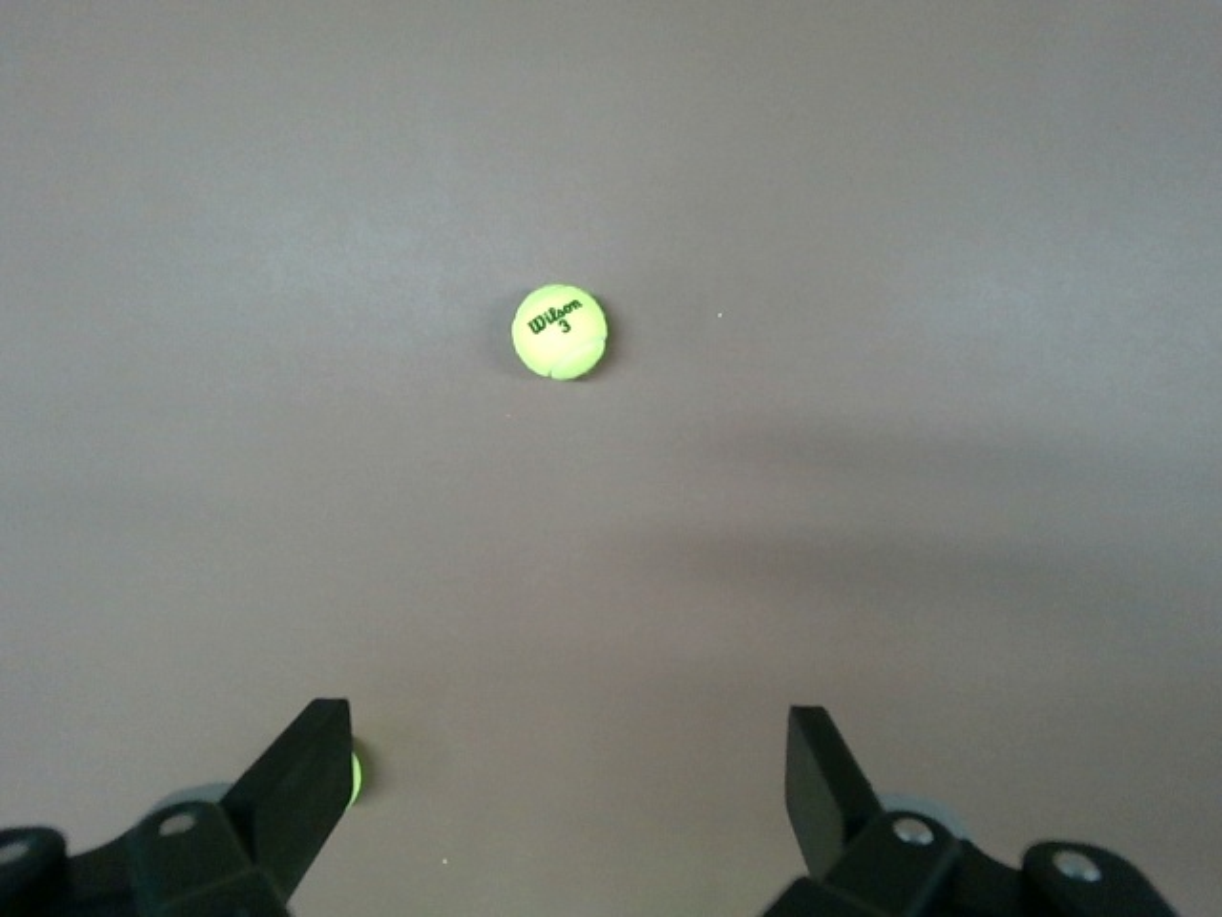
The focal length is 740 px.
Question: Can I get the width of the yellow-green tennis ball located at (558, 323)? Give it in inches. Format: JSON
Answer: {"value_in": 2.6}

